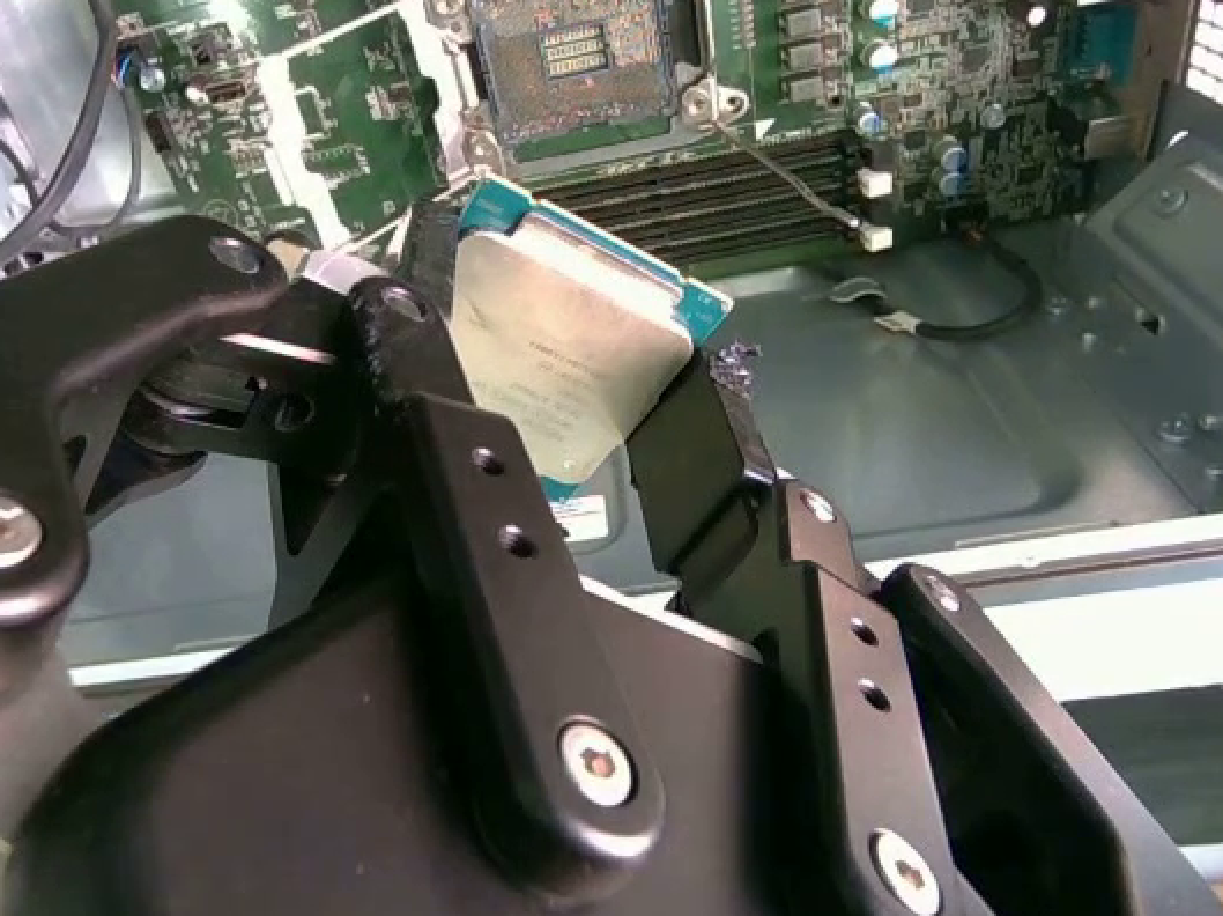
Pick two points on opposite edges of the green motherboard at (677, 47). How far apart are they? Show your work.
Physical size ≈ 30.4 cm
Opposite edges: (132, 47), (1127, 47)
Size in the image = 1127 - 132 = 995 px
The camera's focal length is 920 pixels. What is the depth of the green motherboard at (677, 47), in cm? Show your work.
Distance = focal length · physical size / size in the image = 920 · 30.4 / 995 = 28.1 cm
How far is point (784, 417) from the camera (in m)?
0.270
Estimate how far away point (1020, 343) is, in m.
0.270
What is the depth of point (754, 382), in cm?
28.7
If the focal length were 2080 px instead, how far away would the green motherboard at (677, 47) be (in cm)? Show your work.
Distance = focal length · physical size / size in the image = 2080 · 30.4 / 995 = 63.5 cm
